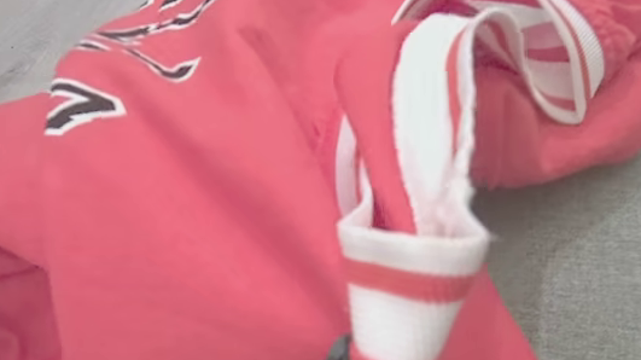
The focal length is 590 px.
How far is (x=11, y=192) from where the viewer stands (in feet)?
0.501

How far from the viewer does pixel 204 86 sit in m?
0.156

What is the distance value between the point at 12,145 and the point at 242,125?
70 millimetres

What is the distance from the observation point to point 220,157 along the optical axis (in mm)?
133

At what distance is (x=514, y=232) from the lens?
0.621 ft

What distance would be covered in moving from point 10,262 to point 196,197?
5.8cm

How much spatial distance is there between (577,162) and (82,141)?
0.451 ft

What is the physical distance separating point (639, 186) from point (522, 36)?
0.070 metres

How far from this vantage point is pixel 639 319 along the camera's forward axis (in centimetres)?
15.9

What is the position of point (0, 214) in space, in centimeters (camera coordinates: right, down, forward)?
(-7.7, 0.9, 14.9)

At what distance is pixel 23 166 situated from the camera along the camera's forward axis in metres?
0.159

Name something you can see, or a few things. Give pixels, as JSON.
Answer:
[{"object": "red garment", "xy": [179, 239]}]

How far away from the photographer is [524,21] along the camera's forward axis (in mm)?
177

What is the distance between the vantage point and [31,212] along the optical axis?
0.488ft

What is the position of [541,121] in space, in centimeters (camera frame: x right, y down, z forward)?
(6.6, -1.7, 17.7)
